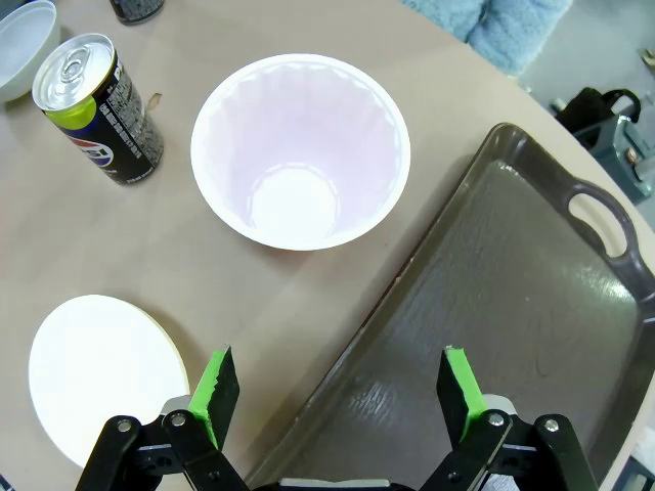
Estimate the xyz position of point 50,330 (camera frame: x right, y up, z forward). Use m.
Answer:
(-0.170, -0.046, 0.175)

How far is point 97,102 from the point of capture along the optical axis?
0.491 ft

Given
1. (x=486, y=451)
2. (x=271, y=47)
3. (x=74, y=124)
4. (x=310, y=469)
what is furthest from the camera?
(x=271, y=47)

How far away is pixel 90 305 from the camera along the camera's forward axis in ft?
0.592

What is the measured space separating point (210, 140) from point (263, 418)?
0.180m

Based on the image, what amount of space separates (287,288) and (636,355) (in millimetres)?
348

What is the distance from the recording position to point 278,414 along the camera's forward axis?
9.25 inches

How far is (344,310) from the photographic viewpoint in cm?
25.2

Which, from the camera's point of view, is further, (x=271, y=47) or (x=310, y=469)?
(x=271, y=47)

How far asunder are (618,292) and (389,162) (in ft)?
0.947

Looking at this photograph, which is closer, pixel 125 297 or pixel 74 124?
pixel 74 124

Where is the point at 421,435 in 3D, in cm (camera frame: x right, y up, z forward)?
(6.4, -13.1, 24.1)

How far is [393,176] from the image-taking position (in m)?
0.164

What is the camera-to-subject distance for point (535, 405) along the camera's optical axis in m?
0.256

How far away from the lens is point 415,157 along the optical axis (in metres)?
0.278

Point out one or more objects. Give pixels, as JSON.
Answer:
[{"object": "red cup", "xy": [300, 149]}]

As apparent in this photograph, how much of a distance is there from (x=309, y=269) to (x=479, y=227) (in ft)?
0.443

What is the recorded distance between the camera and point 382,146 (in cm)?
17.7
